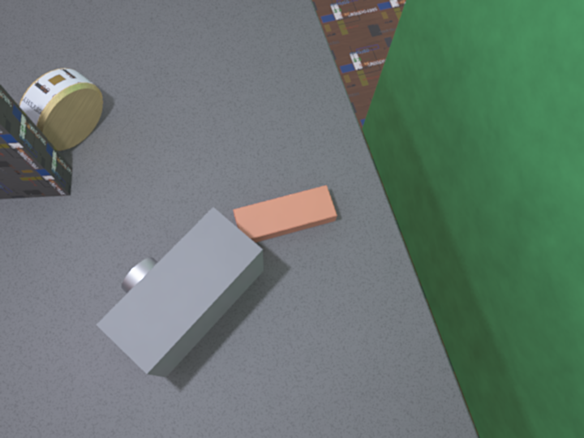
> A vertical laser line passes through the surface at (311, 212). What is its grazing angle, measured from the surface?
90 deg
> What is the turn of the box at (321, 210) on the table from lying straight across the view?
17 deg
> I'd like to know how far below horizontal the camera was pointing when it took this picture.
71 deg
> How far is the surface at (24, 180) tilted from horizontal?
90 deg
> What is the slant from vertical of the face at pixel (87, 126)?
0 deg
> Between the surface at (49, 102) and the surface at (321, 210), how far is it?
0.290 meters
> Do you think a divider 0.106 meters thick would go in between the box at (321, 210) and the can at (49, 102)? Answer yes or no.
Yes
